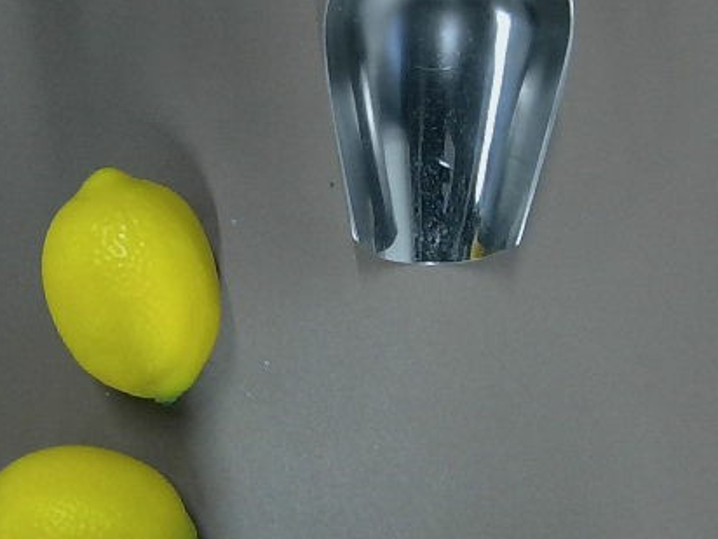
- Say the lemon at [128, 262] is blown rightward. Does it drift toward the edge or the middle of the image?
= the middle
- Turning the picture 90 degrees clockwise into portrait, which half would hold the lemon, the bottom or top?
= top
